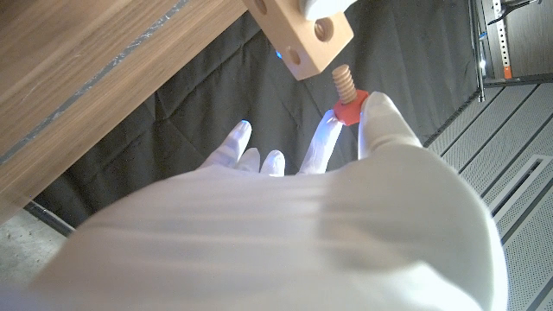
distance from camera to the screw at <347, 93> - 121 millimeters
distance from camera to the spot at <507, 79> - 1659 millimeters
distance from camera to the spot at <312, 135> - 680 millimeters
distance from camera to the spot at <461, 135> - 1514 millimeters
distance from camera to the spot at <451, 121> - 904 millimeters
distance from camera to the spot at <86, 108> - 304 millimeters
